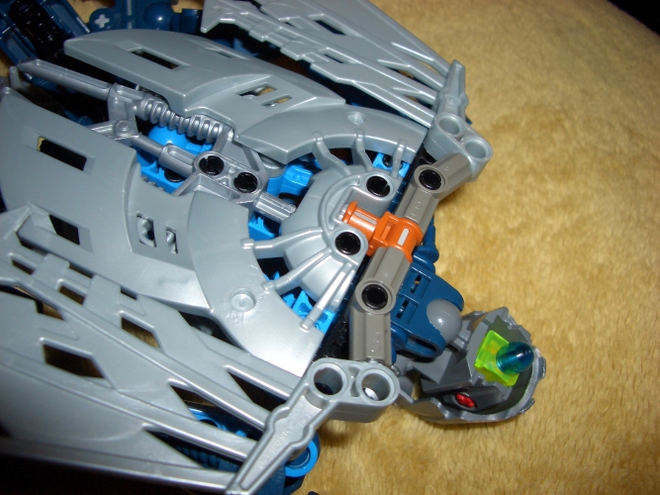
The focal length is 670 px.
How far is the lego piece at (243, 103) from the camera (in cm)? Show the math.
Edges: (100, 32), (410, 162)
Real size ≈ 7.6 cm
Apparent size = sqrt((410 - 100)^2 + (162 - 32)^2) = 336 px
Depth = focal length * real size / apparent size = 670 * 7.6 / 336 = 15.2 cm
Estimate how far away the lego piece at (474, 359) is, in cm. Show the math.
Edges: (392, 367), (546, 367)
Real size ≈ 3.5 cm
Apparent size = 546 - 392 = 154 px
Depth = focal length * real size / apparent size = 670 * 3.5 / 154 = 15.2 cm
